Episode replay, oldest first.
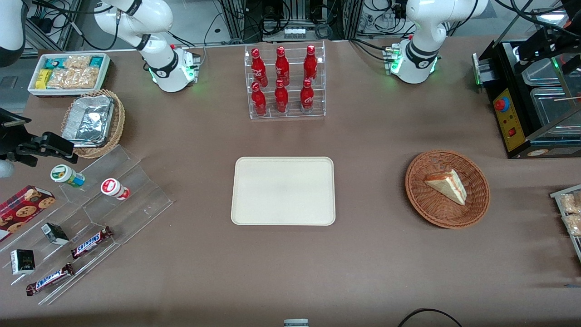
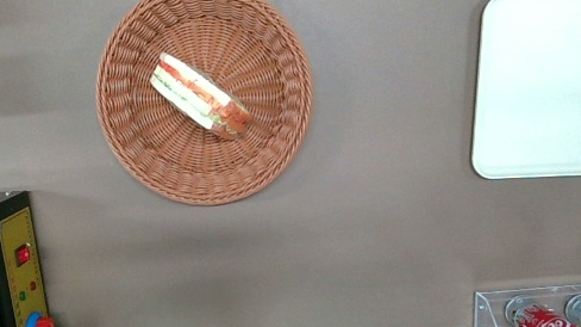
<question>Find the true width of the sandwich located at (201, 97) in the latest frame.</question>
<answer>about 5.0 cm</answer>
